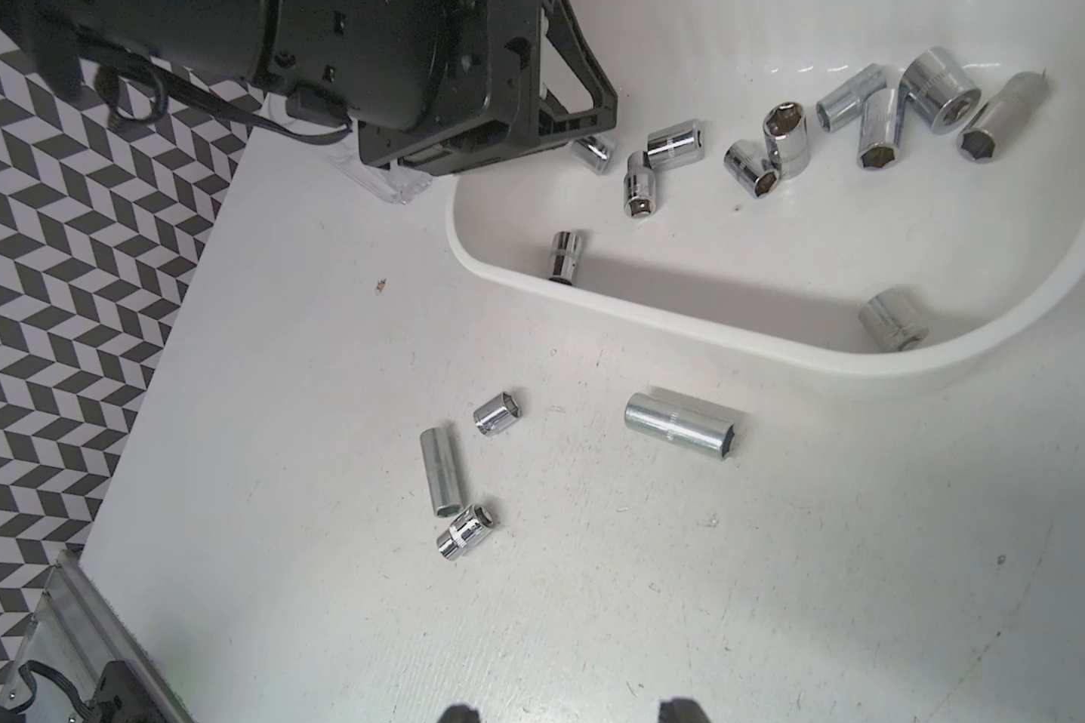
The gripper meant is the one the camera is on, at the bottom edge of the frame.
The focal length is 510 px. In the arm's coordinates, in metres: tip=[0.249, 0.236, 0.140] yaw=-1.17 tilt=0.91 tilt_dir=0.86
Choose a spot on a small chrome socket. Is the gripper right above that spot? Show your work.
Small chrome socket: at (839, 106)
Where the gripper would land: (698, 663)
Gap right in the picture ≈ 0.082 m
Gap up in the picture ≈ 0.211 m
Picture right, in the arm's axes = (cos(yaw), sin(yaw)) = (cos(-1.17), sin(-1.17)) = (0.390, -0.921)
Picture up, in the arm's axes = (-sin(yaw), cos(yaw)) = (0.921, 0.390)
Move = gap right × picture right + gap up × picture up = 0.082 × (0.390, -0.921) + 0.211 × (0.921, 0.390) = (0.226, 0.007) m
New position = tip + move = (0.249, 0.236) + (0.226, 0.007) = (0.475, 0.243) m
Distance to move = √(0.226² + 0.007²) = 0.226 m
Lined up (within 0.02 m)? 0.226 ≥ 0.02, so no
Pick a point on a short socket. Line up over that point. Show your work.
Short socket: at (939, 87)
Where the gripper would land: (698, 663)
Gap right in the picture ≈ 0.112 m
Gap up in the picture ≈ 0.197 m
Picture right, in the arm's axes = (cos(yaw), sin(yaw)) = (cos(-1.17), sin(-1.17)) = (0.390, -0.921)
Picture up, in the arm's axes = (-sin(yaw), cos(yaw)) = (0.921, 0.390)
Move = gap right × picture right + gap up × picture up = 0.112 × (0.390, -0.921) + 0.197 × (0.921, 0.390) = (0.225, -0.026) m
New position = tip + move = (0.249, 0.236) + (0.225, -0.026) = (0.474, 0.210) m
Distance to move = √(0.225² + (-0.026)²) = 0.226 m
Lined up already (within 0.02 m)? 0.226 ≥ 0.02, so no
